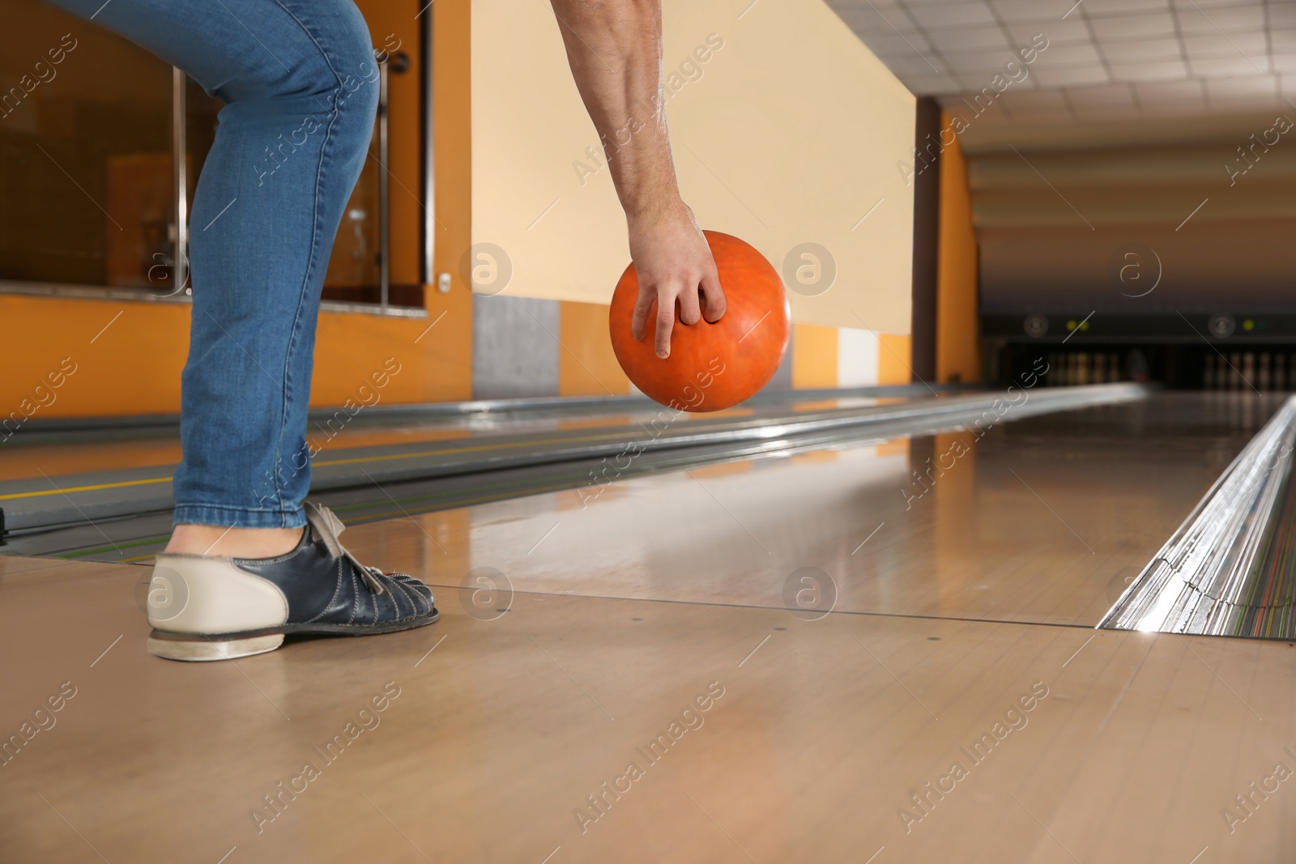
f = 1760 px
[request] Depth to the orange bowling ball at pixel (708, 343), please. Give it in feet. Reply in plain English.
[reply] Somewhere near 6.4 ft.
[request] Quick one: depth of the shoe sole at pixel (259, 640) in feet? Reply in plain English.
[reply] About 6.1 ft from the camera.
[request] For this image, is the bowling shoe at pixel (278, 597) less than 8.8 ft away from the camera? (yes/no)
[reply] Yes.
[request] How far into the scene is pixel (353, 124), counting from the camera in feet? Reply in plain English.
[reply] Depth: 6.2 ft.
